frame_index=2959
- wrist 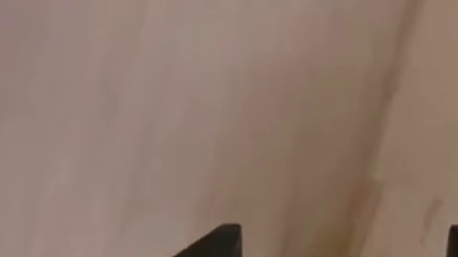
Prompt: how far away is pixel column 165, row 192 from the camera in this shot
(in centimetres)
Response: 15.3 centimeters

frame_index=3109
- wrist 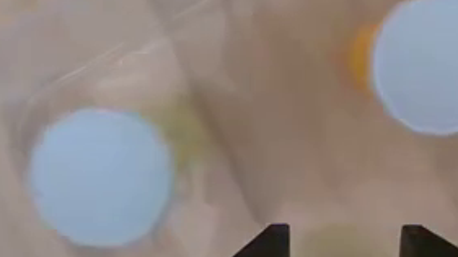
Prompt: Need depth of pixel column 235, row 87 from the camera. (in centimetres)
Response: 15.5 centimeters

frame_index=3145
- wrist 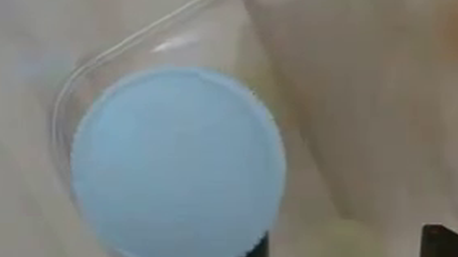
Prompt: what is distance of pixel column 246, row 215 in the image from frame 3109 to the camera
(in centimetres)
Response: 15.9 centimeters

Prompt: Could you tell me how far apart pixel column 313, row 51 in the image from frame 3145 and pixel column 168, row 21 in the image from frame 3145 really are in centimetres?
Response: 3.4 centimeters

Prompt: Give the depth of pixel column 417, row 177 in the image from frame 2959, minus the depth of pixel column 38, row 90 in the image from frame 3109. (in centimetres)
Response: -2.2 centimeters

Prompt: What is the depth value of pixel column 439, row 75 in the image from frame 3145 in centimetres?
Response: 11.4 centimeters

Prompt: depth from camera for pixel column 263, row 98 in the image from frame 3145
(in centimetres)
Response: 12.2 centimeters

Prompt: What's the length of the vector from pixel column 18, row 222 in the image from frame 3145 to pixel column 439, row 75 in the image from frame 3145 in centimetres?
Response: 10.7 centimeters

